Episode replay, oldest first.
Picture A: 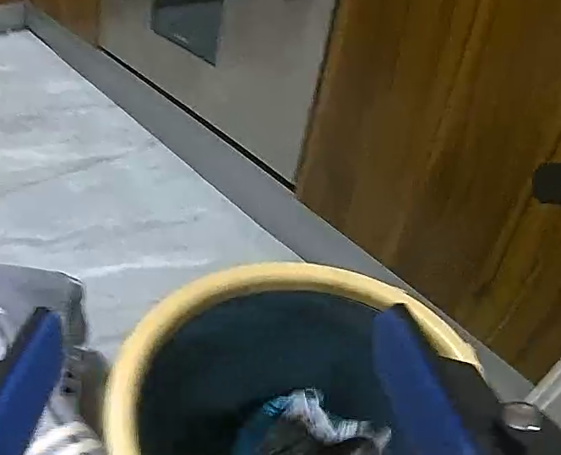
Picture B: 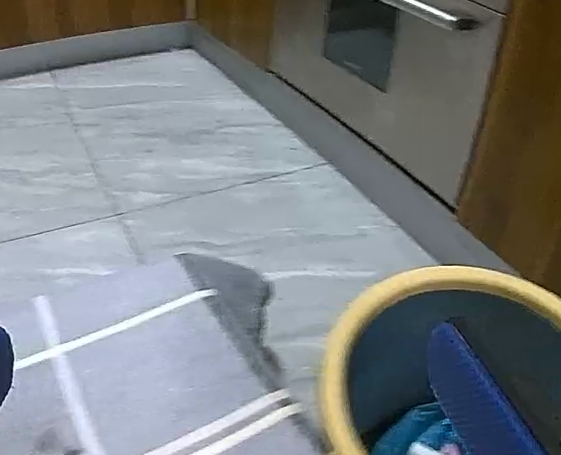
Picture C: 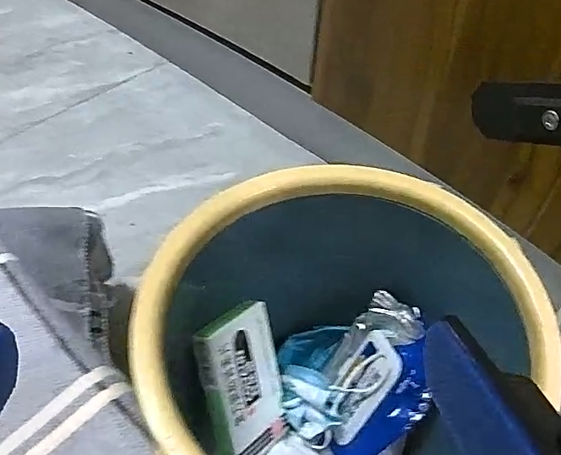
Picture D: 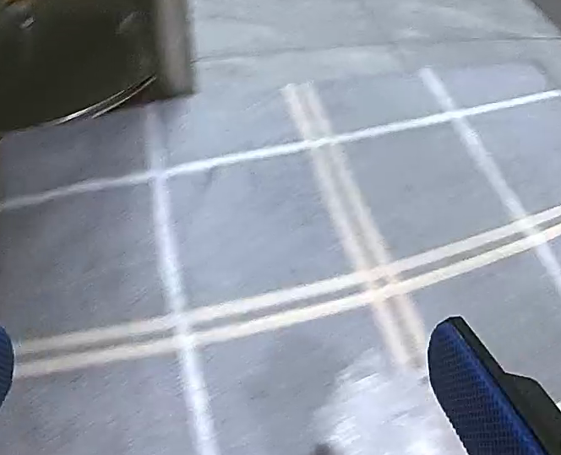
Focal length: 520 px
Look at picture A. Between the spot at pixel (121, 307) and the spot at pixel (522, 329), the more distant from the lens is the spot at pixel (121, 307).
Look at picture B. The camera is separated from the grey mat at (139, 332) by 16 inches.
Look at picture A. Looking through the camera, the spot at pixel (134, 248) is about 30 inches away.
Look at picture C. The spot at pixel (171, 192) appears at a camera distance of 28 inches.
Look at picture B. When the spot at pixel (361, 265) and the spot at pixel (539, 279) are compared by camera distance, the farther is the spot at pixel (361, 265).
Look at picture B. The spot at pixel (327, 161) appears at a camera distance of 43 inches.
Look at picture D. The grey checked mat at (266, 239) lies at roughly 13 inches from the camera.
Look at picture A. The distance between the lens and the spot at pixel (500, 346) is 23 inches.
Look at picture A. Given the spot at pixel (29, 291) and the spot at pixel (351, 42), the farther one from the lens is the spot at pixel (351, 42).
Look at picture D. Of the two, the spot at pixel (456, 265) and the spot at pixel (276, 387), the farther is the spot at pixel (456, 265).
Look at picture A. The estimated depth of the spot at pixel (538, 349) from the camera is 21 inches.
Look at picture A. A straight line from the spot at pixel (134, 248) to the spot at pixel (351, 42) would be 17 inches long.
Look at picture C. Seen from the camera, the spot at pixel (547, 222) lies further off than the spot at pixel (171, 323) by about 9 inches.
